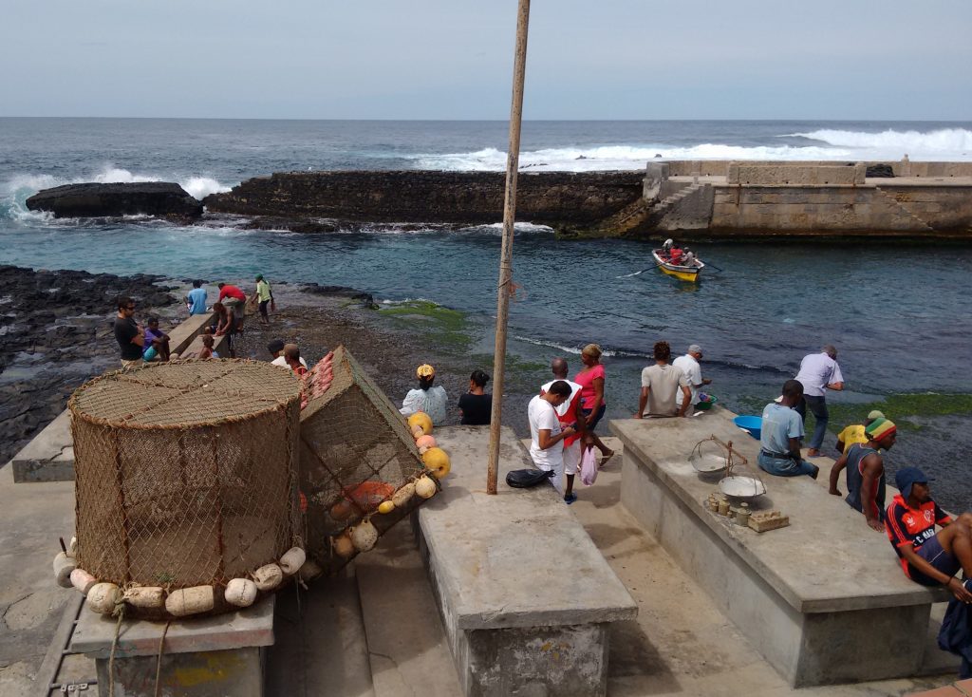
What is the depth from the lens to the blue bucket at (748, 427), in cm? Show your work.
Edge pixels: (732, 420), (762, 420)
Physical span parallel to the image plane ≈ 34.8 cm
Apparent span = 762 - 732 = 30 px
Focal length ≈ 780 px
Depth = focal length * physical span / apparent span = 780 * 34.8 / 30 = 904.8 cm
